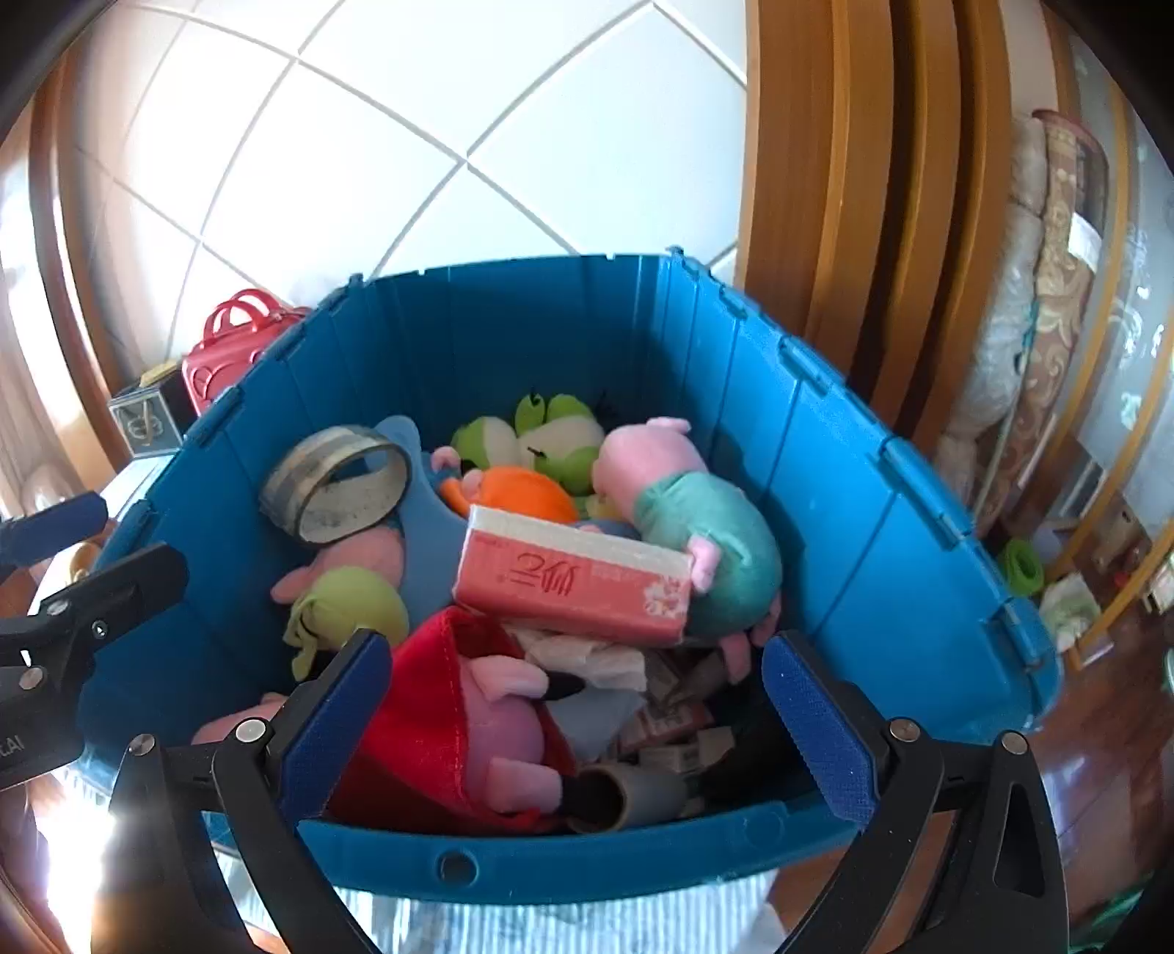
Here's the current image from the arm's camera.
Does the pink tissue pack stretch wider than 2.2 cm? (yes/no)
Yes
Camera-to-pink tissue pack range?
19.8 cm
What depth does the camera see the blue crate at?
16.1 cm
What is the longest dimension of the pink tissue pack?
10.9 cm
